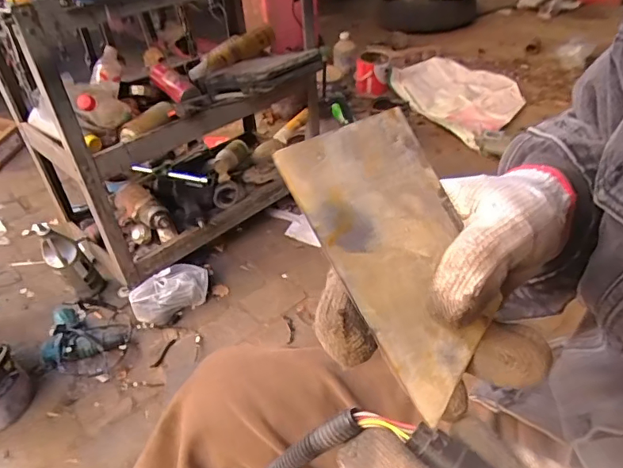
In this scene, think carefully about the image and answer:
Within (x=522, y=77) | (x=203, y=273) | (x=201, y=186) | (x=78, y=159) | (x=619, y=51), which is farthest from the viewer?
(x=522, y=77)

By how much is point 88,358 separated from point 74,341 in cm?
4.9

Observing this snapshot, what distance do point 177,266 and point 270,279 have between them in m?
0.245

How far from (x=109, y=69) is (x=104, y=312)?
0.583 m

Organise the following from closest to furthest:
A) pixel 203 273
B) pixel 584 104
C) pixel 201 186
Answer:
pixel 584 104 < pixel 203 273 < pixel 201 186

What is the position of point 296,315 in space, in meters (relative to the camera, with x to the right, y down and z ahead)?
(-0.037, 0.197, 1.172)

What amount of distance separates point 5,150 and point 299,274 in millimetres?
1145

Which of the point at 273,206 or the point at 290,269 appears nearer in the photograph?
the point at 290,269

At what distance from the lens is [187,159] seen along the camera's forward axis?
1439 millimetres

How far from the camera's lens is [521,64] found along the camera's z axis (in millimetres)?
2520

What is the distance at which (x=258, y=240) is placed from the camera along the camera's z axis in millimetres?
1379

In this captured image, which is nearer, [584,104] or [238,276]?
[584,104]

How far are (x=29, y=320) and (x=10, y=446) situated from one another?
336mm

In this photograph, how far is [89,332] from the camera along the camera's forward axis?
1.094 m

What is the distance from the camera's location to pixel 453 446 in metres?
0.180

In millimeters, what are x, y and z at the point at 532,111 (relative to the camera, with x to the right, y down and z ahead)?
(929, -515, 2038)

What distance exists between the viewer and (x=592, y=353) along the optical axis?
305 mm

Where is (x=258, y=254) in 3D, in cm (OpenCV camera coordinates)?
(-14.6, 5.6, 134.3)

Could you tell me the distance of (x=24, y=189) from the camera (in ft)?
5.154

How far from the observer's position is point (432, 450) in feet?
0.583

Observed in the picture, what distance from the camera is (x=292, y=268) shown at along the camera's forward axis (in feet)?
4.290

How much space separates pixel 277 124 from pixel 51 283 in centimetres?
101.5

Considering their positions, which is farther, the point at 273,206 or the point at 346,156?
the point at 273,206
